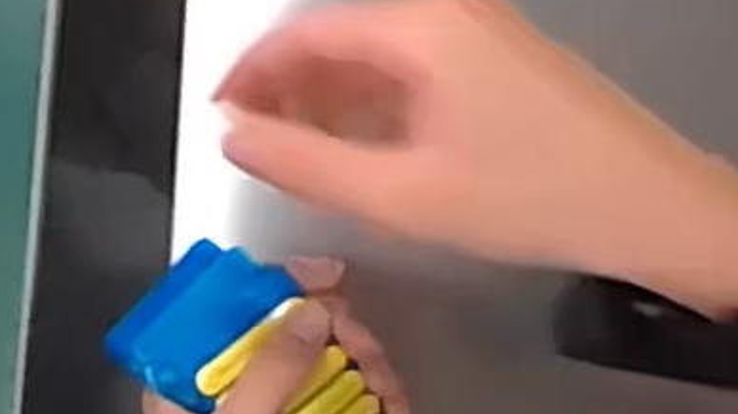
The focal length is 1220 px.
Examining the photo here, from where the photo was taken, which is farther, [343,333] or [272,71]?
[343,333]

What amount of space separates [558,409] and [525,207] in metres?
0.318

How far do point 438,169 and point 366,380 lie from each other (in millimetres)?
143

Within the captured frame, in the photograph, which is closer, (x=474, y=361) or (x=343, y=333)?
(x=343, y=333)

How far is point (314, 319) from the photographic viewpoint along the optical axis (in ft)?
1.500

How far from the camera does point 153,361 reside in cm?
46.3

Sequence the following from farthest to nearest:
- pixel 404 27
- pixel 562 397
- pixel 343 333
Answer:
pixel 562 397 > pixel 343 333 > pixel 404 27

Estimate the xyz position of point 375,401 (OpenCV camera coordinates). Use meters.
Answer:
(0.003, 0.076, 0.476)

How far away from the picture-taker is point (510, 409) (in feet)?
2.142

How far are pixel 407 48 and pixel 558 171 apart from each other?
55 millimetres

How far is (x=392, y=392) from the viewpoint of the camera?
476mm

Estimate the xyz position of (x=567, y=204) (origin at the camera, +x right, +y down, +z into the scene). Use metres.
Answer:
(0.056, -0.001, 0.351)

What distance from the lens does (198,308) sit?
0.468 metres

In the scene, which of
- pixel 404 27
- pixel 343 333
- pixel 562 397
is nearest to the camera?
pixel 404 27

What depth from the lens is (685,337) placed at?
0.405 m

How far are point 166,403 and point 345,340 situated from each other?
0.073 m

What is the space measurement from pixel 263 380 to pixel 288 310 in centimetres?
3.0

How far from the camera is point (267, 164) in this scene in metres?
0.366

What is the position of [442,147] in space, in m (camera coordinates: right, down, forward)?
(0.021, -0.017, 0.354)

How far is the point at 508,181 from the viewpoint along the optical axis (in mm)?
353

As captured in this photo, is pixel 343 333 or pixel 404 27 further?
pixel 343 333

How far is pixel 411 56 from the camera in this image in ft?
1.148

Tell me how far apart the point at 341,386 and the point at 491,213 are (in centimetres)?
14.0
